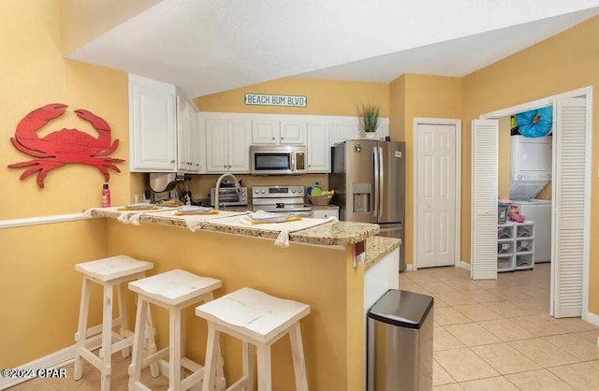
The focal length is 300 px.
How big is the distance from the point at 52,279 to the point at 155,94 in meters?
1.70

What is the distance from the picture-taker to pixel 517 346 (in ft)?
7.77

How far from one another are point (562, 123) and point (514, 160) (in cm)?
224

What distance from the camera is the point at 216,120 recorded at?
4.11 metres

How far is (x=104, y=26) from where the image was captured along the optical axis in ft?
6.31

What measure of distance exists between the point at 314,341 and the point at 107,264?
58.7 inches

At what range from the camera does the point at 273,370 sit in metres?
1.62

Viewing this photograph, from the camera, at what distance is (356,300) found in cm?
142

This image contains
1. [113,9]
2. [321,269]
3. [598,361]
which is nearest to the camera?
[321,269]

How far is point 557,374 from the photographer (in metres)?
2.04

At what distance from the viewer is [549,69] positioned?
10.3 feet

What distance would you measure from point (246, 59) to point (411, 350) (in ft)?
7.22

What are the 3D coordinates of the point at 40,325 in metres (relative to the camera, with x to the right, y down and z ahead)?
(-1.82, 0.91, 2.14)

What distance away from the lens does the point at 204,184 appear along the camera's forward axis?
432 centimetres

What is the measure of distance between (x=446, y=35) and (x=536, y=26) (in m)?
1.68

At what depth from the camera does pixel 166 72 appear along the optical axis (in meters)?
2.59

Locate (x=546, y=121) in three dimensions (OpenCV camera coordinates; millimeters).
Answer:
(3357, -1013, 4145)

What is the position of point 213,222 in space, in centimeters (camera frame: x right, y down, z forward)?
(-46, 14, 165)

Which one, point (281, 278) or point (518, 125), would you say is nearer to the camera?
point (281, 278)

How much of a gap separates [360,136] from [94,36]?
11.1 feet

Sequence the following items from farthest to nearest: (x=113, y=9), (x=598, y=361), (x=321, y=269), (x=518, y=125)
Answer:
(x=518, y=125)
(x=598, y=361)
(x=113, y=9)
(x=321, y=269)

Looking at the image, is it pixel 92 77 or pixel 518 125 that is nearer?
pixel 92 77
